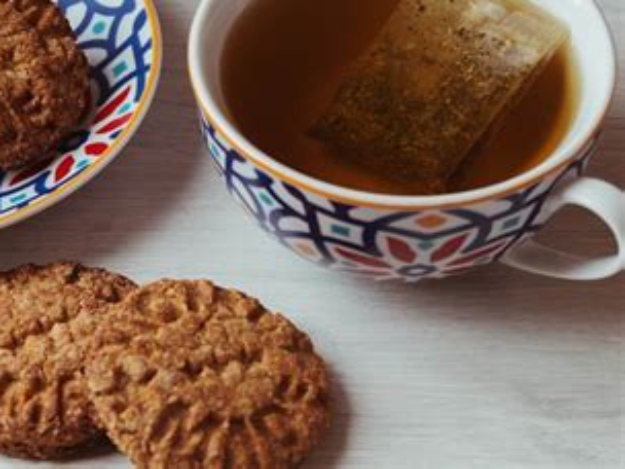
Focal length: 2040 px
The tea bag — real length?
0.059 m
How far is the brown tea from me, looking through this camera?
0.532 m
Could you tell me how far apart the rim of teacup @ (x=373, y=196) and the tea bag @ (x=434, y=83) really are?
0.053 m
